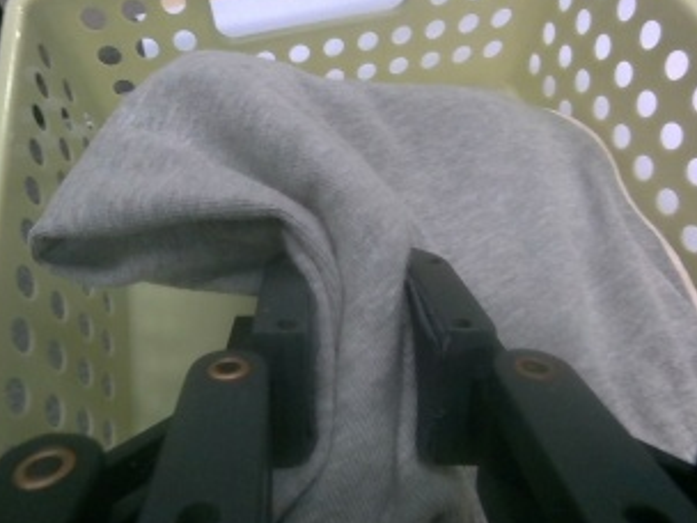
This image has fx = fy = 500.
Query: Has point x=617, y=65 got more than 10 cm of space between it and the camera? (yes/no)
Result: yes
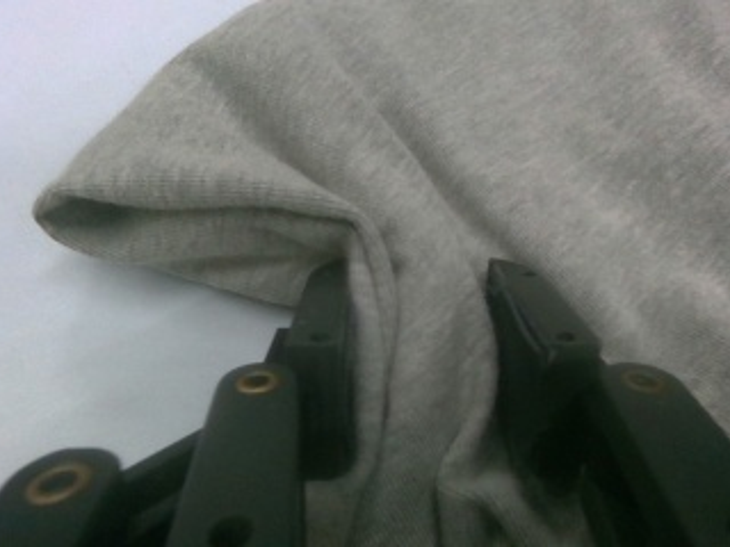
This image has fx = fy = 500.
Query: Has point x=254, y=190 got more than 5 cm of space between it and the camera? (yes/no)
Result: yes
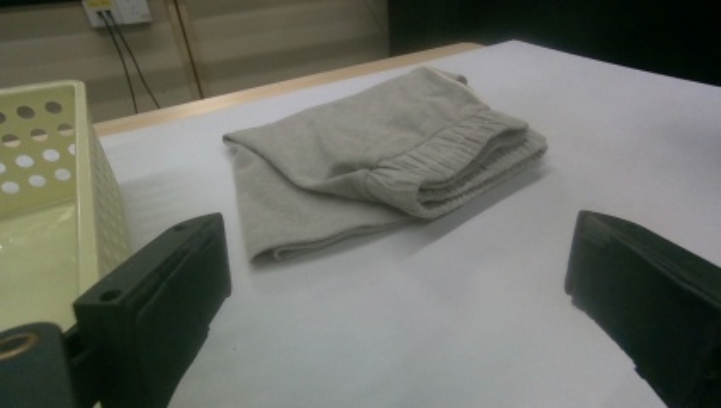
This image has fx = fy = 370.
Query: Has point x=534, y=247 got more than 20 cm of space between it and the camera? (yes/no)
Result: yes
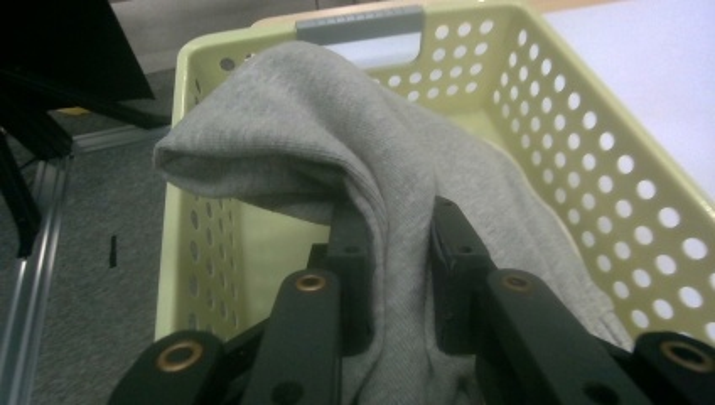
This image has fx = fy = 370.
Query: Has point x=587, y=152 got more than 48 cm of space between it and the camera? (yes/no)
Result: no
